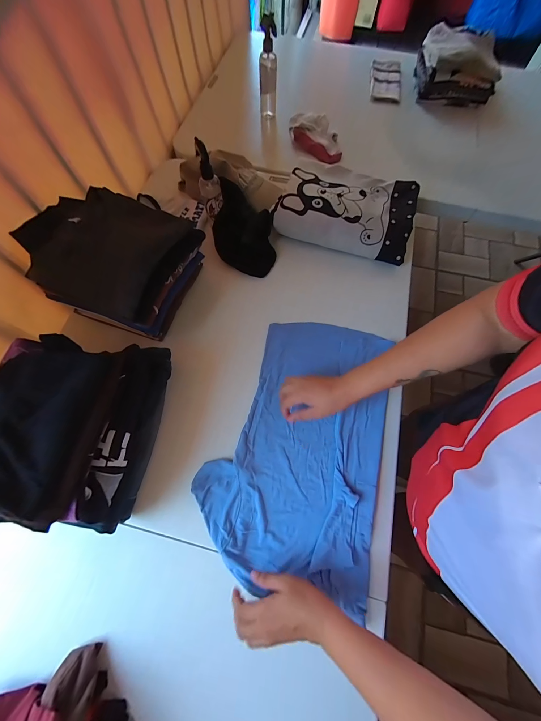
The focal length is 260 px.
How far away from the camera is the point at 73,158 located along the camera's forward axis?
587mm

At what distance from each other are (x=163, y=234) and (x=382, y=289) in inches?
20.15

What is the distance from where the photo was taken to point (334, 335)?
58.8cm

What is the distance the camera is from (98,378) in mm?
403

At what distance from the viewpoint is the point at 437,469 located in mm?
317

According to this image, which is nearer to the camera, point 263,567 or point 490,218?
point 263,567

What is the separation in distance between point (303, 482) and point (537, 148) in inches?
62.60

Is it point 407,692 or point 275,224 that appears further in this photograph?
point 275,224

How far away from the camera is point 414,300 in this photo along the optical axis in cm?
141.2

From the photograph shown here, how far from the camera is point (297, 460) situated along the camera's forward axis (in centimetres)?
49.6

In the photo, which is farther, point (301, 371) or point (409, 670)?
point (301, 371)

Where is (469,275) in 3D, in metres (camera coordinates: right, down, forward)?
(1.120, -0.480, 1.482)

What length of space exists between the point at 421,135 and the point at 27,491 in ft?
4.791

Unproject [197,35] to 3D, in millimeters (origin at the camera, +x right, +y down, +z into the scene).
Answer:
(-243, -1078, 871)

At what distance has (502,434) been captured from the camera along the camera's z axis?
21.8cm

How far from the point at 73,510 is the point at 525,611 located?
0.452 metres

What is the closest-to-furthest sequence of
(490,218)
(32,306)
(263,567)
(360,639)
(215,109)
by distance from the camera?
(360,639), (263,567), (32,306), (490,218), (215,109)

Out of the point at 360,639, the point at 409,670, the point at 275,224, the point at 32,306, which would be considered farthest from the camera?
the point at 275,224

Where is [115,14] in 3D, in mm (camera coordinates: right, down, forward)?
(-323, -722, 549)

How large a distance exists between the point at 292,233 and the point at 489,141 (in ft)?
3.363

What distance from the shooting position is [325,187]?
2.052 ft

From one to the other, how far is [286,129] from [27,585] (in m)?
1.296

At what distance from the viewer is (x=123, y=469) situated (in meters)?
0.404
